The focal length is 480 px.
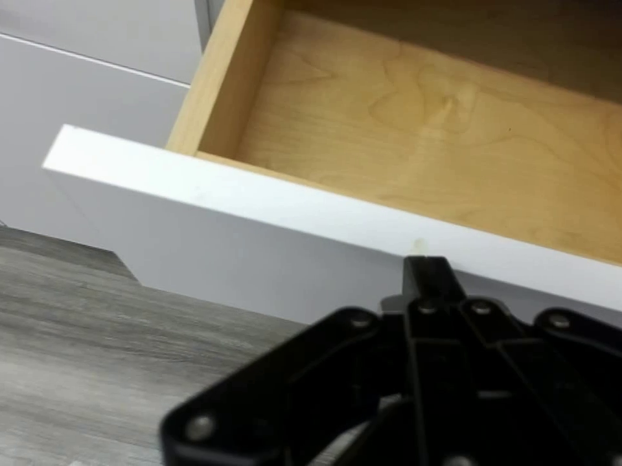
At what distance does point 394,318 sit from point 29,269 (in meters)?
0.963

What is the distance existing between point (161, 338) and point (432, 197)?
2.399ft

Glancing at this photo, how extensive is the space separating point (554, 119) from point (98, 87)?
358mm

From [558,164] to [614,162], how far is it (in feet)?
0.143

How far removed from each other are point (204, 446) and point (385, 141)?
26.1 cm

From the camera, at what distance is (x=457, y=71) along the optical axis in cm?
33.9

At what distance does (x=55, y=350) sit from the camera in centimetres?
87.6

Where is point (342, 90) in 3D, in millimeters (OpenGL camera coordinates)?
(22, 97, -324)

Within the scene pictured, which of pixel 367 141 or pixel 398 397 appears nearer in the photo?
pixel 398 397

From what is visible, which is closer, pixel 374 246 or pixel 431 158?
pixel 374 246

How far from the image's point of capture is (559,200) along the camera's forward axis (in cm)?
31.1

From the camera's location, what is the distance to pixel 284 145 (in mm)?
305

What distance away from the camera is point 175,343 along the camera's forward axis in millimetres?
903

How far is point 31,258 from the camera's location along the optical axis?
3.045 ft

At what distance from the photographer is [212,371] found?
0.894 m

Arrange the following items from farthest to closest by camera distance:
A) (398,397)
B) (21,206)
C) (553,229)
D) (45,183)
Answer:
(21,206)
(45,183)
(553,229)
(398,397)

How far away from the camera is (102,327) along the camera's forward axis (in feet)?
2.947

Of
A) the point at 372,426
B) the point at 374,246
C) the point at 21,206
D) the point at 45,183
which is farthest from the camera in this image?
the point at 21,206

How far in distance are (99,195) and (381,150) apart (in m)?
0.186

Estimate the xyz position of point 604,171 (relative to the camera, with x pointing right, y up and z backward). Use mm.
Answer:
(206, 43, -322)

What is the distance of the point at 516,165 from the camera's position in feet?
1.041

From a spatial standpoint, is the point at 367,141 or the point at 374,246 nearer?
the point at 374,246

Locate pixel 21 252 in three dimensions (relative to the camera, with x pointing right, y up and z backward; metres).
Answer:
(-0.544, -0.036, -0.931)
